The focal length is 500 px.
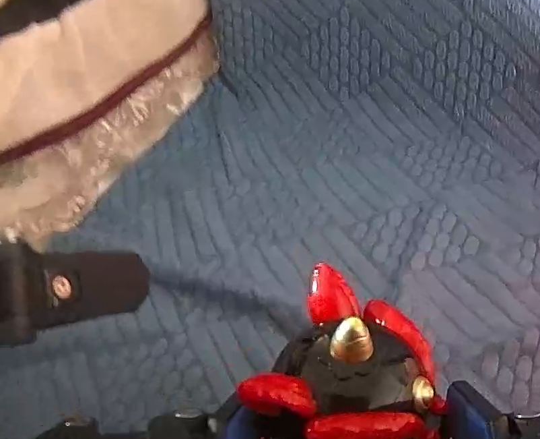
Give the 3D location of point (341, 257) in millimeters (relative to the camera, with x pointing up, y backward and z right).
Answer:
(-21, -280, 40)

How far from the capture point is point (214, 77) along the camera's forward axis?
16.57 inches

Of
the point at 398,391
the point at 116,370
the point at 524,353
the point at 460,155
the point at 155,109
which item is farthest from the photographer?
the point at 155,109

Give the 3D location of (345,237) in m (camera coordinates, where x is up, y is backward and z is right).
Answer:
(-0.010, -0.291, 0.044)

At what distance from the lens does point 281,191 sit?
327mm

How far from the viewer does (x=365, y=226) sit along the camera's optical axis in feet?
0.963

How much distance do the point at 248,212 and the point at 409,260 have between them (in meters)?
0.106

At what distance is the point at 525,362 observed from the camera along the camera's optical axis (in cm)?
21.1

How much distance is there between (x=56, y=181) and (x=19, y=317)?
0.233m

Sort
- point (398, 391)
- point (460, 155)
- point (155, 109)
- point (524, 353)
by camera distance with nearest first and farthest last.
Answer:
point (398, 391)
point (524, 353)
point (460, 155)
point (155, 109)

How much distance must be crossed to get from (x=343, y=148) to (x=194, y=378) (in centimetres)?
19.3

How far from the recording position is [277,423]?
0.363 ft

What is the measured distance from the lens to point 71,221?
13.13 inches

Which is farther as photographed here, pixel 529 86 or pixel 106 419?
pixel 529 86

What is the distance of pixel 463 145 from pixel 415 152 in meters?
0.036

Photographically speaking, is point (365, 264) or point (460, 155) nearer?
point (365, 264)

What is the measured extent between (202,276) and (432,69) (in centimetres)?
21.2

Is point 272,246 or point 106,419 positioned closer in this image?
point 106,419

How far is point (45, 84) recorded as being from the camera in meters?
0.289

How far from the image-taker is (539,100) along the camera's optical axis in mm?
300

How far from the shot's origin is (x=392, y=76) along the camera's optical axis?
0.351 m

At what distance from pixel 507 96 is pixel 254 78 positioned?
20.1 cm

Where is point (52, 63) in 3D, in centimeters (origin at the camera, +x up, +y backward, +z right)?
(10.1, -29.1, -14.3)
